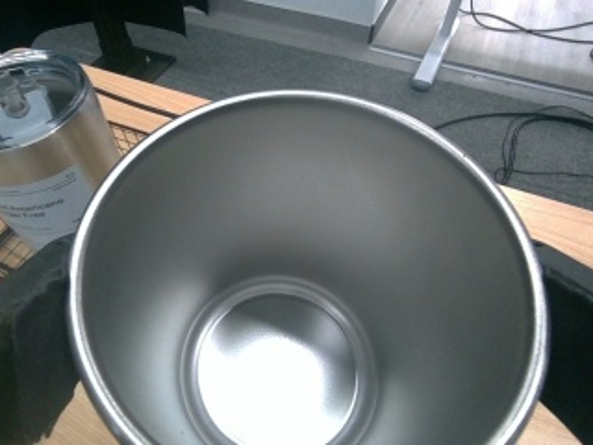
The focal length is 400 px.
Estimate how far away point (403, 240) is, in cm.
9.6
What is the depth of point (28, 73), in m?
0.233
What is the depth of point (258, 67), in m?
1.588
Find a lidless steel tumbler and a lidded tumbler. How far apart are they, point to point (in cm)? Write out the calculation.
Lidless steel tumbler: at (308, 279), depth ≈ 11.8 cm
Lidded tumbler: at (25, 139), depth ≈ 20.6 cm
Gap in the image plane ≈ 14.7 cm
Depth gap = 20.6 - 11.8 = 8.8 cm
Total distance = √(gap in the image plane² + depth gap²) = √(14.7² + 8.8²) = 17.1 cm
